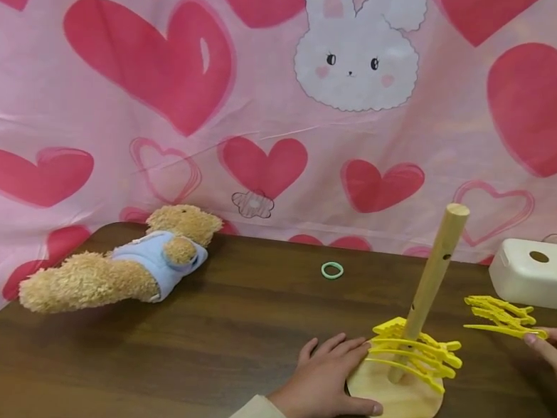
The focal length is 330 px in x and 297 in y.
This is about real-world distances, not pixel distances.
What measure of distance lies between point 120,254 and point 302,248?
0.322 m

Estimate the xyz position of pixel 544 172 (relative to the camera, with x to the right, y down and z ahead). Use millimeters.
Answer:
(454, -71, 501)

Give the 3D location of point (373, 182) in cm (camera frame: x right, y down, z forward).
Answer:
(17.6, -5.5, 59.4)

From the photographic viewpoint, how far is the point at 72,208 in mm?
696

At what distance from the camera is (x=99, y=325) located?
0.577 metres

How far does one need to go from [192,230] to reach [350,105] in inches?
14.47

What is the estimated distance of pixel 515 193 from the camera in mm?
540

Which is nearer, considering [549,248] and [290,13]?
[290,13]

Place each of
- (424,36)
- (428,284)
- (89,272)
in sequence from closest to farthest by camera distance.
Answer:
(428,284), (424,36), (89,272)

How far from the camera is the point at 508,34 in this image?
1.344 feet

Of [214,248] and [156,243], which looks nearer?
[156,243]

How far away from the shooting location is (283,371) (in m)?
0.480

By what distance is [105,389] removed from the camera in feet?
1.568

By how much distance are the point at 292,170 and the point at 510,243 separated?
0.445m

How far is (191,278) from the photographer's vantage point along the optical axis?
650 mm

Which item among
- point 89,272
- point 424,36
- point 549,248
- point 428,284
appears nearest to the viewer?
point 428,284

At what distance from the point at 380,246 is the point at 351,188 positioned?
183 millimetres

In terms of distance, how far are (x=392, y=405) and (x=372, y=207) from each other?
372mm

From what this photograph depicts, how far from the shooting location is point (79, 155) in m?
0.627

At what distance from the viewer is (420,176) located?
0.573 meters

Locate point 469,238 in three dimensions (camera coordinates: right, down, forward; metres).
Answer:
(0.389, 0.066, 0.620)

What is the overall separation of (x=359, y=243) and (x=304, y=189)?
0.190 meters

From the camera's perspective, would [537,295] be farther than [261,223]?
No
